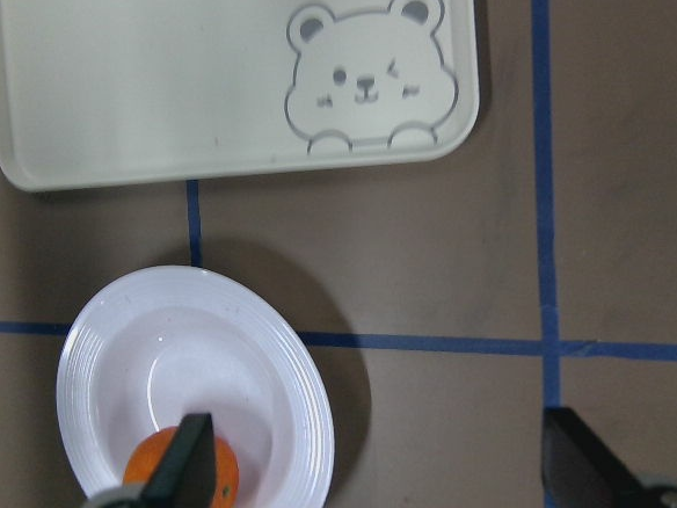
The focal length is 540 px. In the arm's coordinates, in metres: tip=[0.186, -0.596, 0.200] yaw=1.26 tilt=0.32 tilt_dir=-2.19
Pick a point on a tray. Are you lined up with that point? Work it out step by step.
Tray: pixel (143, 66)
Where the gripper would land: (449, 311)
Gap right in the image ≈ -0.218 m
Gap up in the image ≈ 0.180 m
Image right, in the arm's axes = (cos(yaw), sin(yaw)) = (cos(1.26), sin(1.26)) = (0.306, 0.952)
Image up, in the arm's axes = (-sin(yaw), cos(yaw)) = (-0.952, 0.306)
Move = gap right × image right + gap up × image up = -0.218 × (0.306, 0.952) + 0.180 × (-0.952, 0.306) = (-0.238, -0.152) m
Target = tip + move = (0.186, -0.596) + (-0.238, -0.152) = (-0.052, -0.748) m
Length of the move = √((-0.238)² + (-0.152)²) = 0.282 m
Lined up (within 0.02 m)? 0.282 ≥ 0.02, so no
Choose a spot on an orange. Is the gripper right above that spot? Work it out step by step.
Orange: pixel (148, 452)
Where the gripper would land: (449, 311)
Gap right in the image ≈ -0.196 m
Gap up in the image ≈ -0.093 m
Image right, in the arm's axes = (cos(yaw), sin(yaw)) = (cos(1.26), sin(1.26)) = (0.306, 0.952)
Image up, in the arm's axes = (-sin(yaw), cos(yaw)) = (-0.952, 0.306)
Move = gap right × image right + gap up × image up = -0.196 × (0.306, 0.952) + (-0.093) × (-0.952, 0.306) = (0.029, -0.215) m
Target = tip + move = (0.186, -0.596) + (0.029, -0.215) = (0.215, -0.811) m
Length of the move = √(0.029² + (-0.215)²) = 0.217 m
Lined up (within 0.02 m)? 0.217 ≥ 0.02, so no
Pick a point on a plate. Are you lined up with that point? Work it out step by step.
Plate: pixel (172, 342)
Where the gripper would land: (449, 311)
Gap right in the image ≈ -0.203 m
Gap up in the image ≈ -0.027 m
Image right, in the arm's axes = (cos(yaw), sin(yaw)) = (cos(1.26), sin(1.26)) = (0.306, 0.952)
Image up, in the arm's axes = (-sin(yaw), cos(yaw)) = (-0.952, 0.306)
Move = gap right × image right + gap up × image up = -0.203 × (0.306, 0.952) + (-0.027) × (-0.952, 0.306) = (-0.036, -0.202) m
Target = tip + move = (0.186, -0.596) + (-0.036, -0.202) = (0.150, -0.798) m
Length of the move = √((-0.036)² + (-0.202)²) = 0.205 m
Lined up (within 0.02 m)? 0.205 ≥ 0.02, so no
